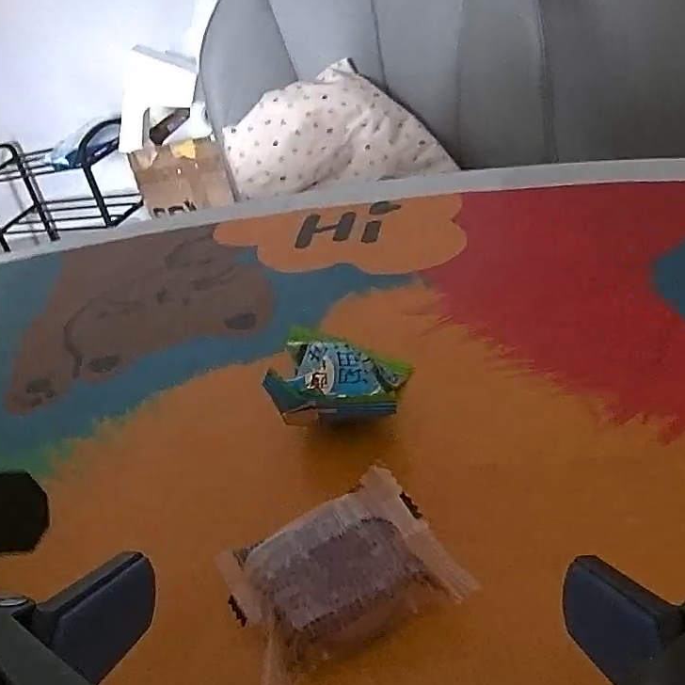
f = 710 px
the blue-green snack packet at (339, 379) maximum length (metres) = 0.053
